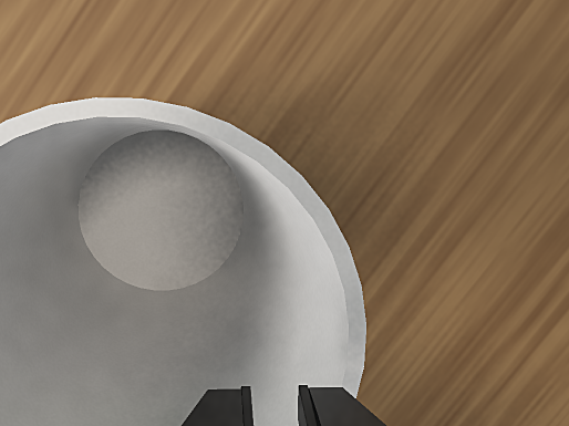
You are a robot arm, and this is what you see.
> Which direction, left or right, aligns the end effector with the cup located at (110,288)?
left
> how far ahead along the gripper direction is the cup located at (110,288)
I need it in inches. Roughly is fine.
about 4 in
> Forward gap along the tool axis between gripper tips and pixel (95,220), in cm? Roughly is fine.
about 11 cm
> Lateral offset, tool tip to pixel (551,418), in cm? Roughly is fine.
right 11 cm
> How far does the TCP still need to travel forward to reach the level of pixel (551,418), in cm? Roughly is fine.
about 12 cm
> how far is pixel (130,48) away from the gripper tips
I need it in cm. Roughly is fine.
about 13 cm
